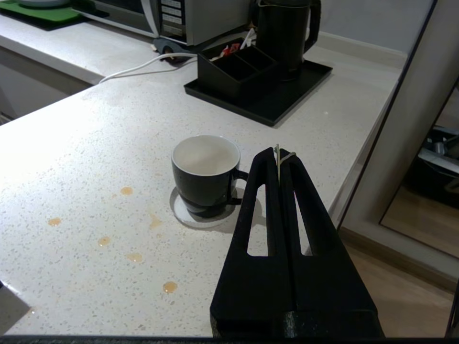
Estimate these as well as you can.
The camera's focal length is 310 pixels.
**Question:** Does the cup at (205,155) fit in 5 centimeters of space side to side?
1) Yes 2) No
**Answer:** 2

